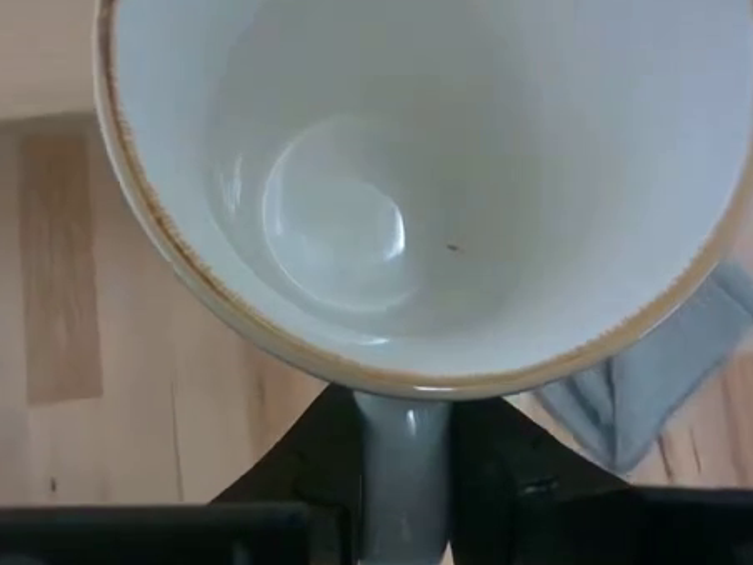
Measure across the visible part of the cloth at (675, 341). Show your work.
Physical size ≈ 15.2 cm
Edges: (576, 438), (746, 274)
Size in pixels = sqrt((746 - 576)^2 + (438 - 274)^2) = 236 px
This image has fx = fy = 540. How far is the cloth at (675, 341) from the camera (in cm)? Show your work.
Distance from the camera = focal length * physical size / size in pixels = 540 * 15.2 / 236 = 34.8 cm
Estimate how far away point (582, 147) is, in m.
0.100
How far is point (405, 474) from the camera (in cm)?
8.3
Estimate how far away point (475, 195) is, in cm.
11.4
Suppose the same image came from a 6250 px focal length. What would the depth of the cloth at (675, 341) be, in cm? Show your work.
Distance from the camera = focal length * physical size / size in pixels = 6250 * 15.2 / 236 = 402.5 cm
